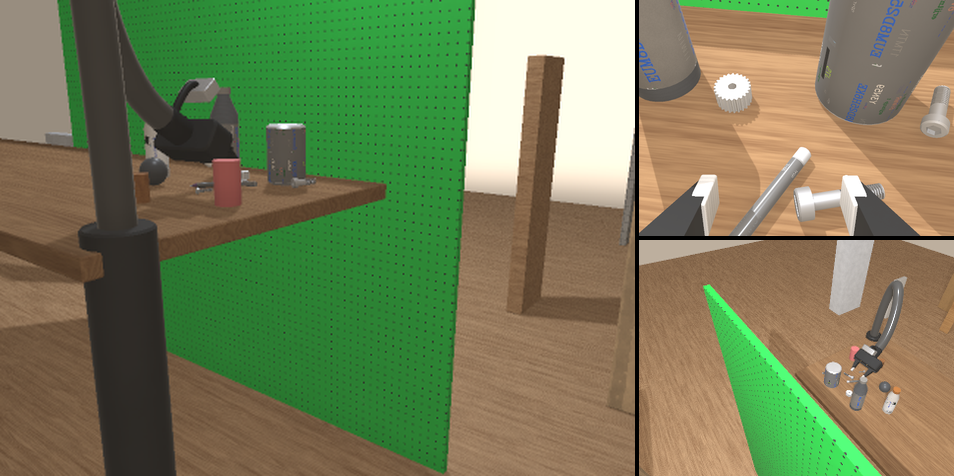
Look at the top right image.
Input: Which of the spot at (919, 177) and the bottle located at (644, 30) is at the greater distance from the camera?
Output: The spot at (919, 177).
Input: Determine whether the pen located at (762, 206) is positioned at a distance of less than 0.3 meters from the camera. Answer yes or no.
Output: Yes.
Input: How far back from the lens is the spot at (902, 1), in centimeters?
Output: 11.7 centimeters.
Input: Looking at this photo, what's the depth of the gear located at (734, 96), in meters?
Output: 0.188 meters.
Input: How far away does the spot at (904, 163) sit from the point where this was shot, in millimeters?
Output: 183 millimeters.
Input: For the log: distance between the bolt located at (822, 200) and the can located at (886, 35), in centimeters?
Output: 9.7 centimeters.
